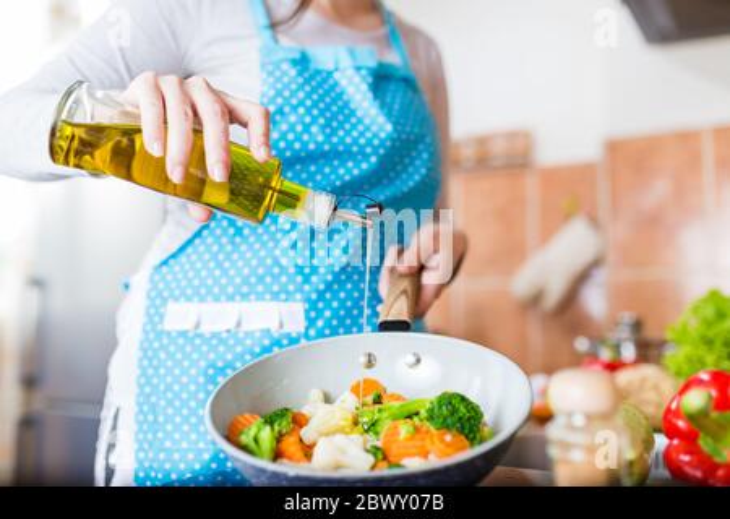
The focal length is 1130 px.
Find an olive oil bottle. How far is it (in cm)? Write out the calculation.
Location: (128, 161)
Endpoints: (54, 122), (365, 223)
Apparent size = sqrt((365 - 54)^2 + (223 - 122)^2) = 327 px
True size: about 28.0 cm
Distance from the camera = focal length * true size / apparent size = 1130 * 28.0 / 327 = 96.8 cm
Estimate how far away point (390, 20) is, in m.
1.280
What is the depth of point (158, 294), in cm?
112.5
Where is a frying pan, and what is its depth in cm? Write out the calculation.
Location: (398, 375)
Endpoints: (206, 407), (528, 381)
Apparent size = sqrt((528 - 206)^2 + (407 - 381)^2) = 323 px
True size: about 28.5 cm
Distance from the camera = focal length * true size / apparent size = 1130 * 28.5 / 323 = 99.7 cm
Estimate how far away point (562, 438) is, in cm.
105.5
